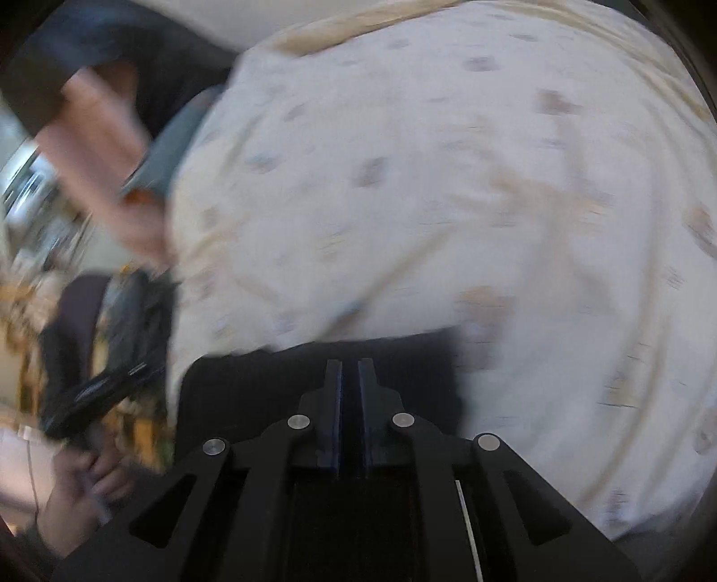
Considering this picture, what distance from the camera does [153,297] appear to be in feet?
1.502

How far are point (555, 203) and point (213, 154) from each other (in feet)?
2.041

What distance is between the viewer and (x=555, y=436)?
132 mm

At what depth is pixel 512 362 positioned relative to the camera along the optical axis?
0.171m

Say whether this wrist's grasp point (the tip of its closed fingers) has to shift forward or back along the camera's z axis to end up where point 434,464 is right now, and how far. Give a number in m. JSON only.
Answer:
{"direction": "back", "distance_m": 0.069}

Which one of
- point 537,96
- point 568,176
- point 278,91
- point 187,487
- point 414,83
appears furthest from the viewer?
point 278,91

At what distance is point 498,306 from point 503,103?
0.858 feet

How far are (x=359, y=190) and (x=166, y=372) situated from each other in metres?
0.436

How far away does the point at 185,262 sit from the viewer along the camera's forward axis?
45.1 cm

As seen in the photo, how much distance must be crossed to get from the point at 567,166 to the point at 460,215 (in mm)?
127

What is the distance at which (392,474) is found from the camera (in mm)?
68

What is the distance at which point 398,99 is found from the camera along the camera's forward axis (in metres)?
0.336

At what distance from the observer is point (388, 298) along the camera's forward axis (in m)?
0.246

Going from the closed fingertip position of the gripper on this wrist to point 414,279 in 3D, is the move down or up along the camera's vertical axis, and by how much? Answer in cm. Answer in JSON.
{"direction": "up", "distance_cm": 5.3}

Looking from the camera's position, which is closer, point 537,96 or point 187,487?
point 187,487

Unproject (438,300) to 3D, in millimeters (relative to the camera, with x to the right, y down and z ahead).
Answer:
(74, 2, 219)

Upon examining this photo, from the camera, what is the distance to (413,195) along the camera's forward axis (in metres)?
0.268

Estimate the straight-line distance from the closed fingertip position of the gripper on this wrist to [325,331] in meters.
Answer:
0.146

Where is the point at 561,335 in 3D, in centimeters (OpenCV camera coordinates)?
(15.3, 2.7, 15.4)

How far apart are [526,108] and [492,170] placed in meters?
0.120

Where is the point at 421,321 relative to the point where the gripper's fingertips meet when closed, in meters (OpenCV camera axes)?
(0.059, -0.017, 0.093)

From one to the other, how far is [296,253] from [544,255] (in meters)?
0.267

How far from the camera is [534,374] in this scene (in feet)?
0.520

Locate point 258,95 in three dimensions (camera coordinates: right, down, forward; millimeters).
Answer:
(-251, -568, 590)

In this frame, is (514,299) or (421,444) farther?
(514,299)

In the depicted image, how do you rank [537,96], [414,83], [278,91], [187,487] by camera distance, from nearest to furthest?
1. [187,487]
2. [537,96]
3. [414,83]
4. [278,91]

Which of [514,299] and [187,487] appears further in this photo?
[514,299]
